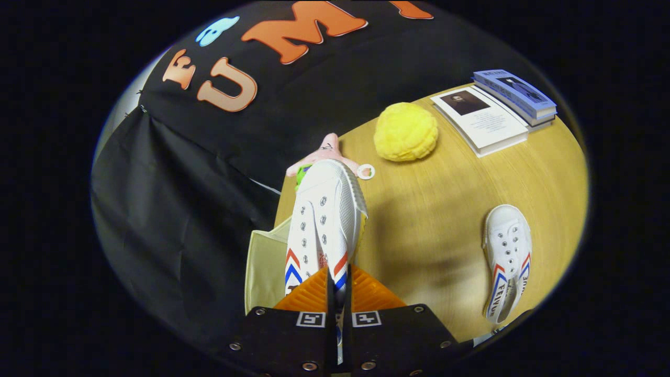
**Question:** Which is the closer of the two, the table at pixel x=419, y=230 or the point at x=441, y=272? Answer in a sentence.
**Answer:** That's the point at x=441, y=272.

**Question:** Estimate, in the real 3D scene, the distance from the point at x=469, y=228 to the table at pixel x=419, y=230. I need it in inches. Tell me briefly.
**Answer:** Roughly 4 inches in a straight line.

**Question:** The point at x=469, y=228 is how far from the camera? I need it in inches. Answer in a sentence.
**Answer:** That's 9 inches.

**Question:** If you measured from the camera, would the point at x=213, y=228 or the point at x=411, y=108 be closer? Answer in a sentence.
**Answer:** The nearer one is the point at x=411, y=108.

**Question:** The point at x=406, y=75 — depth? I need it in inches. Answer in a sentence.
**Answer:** It's roughly 17 inches from the lens.

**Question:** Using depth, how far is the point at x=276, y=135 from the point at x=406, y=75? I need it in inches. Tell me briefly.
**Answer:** 26 inches or so.

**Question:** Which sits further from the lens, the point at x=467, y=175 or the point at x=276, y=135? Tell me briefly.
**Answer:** The point at x=276, y=135, by depth.

